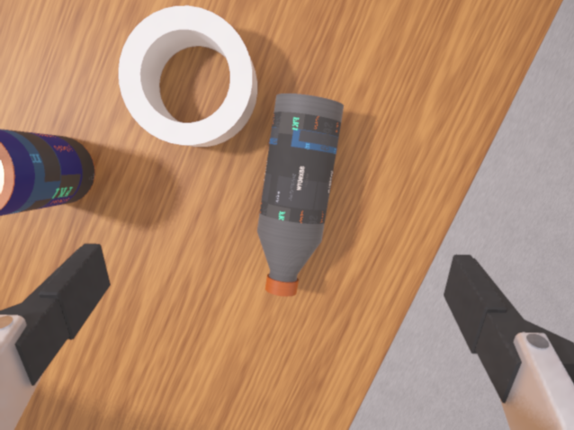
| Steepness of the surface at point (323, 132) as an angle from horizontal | 29 deg |
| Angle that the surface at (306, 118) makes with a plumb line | 88 deg |
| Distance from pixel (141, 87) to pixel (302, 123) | 139 mm |
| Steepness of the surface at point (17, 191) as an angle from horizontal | 90 deg |
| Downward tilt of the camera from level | 82 deg |
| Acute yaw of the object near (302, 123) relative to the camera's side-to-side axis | 81 deg |
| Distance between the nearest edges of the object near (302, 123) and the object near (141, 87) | 21 mm |
